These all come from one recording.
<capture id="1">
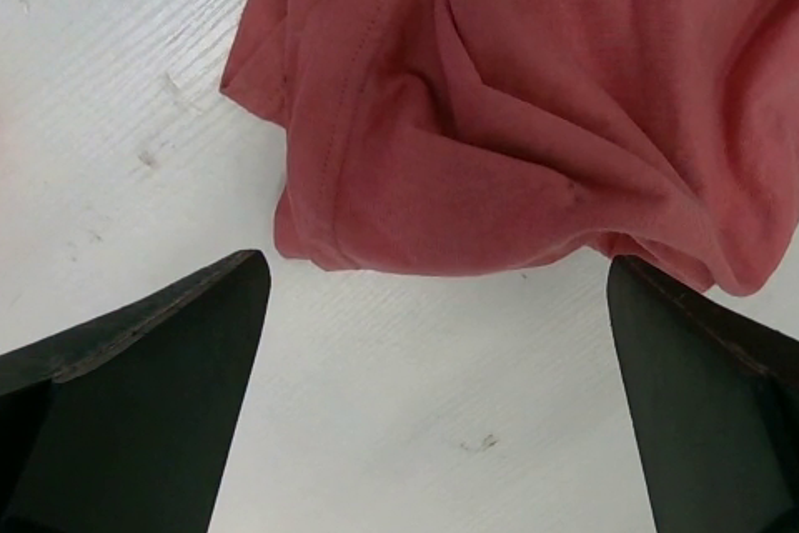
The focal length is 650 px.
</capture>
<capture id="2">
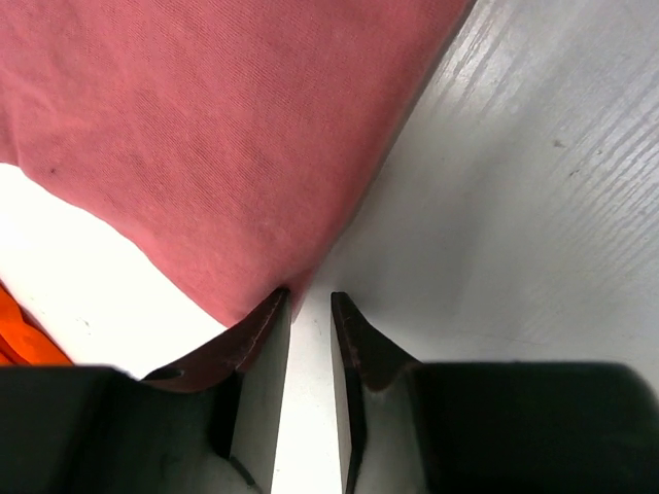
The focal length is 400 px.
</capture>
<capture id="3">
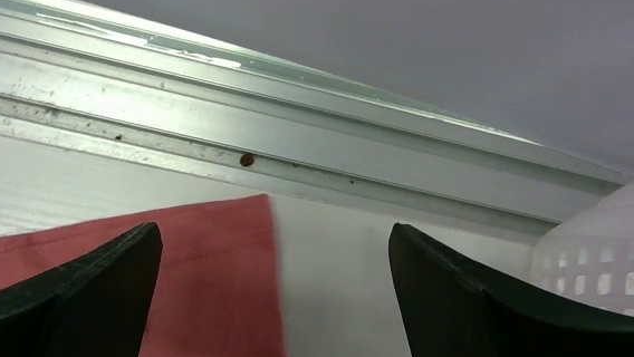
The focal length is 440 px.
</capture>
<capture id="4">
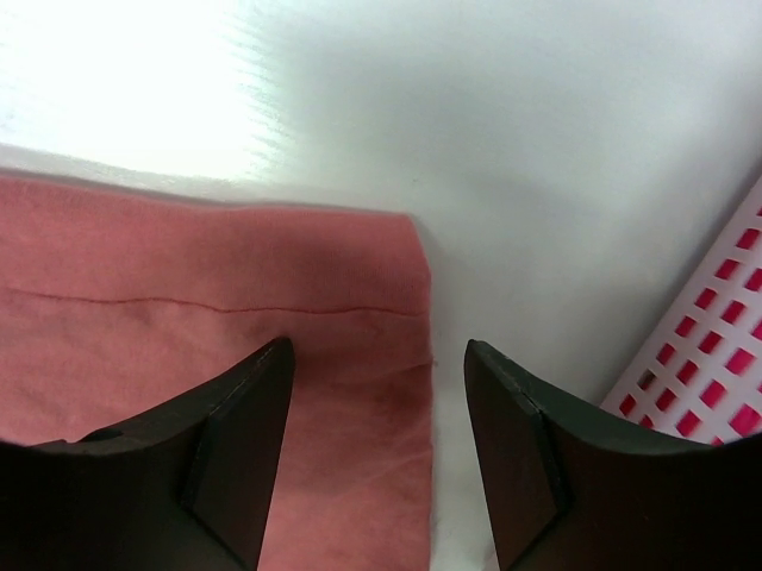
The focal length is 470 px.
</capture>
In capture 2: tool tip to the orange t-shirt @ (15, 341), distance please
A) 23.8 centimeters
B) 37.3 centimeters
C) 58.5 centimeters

A) 23.8 centimeters

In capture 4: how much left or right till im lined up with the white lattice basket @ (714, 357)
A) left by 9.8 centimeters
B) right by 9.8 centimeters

B) right by 9.8 centimeters

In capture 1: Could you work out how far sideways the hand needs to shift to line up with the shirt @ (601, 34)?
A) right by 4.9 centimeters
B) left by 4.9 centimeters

A) right by 4.9 centimeters

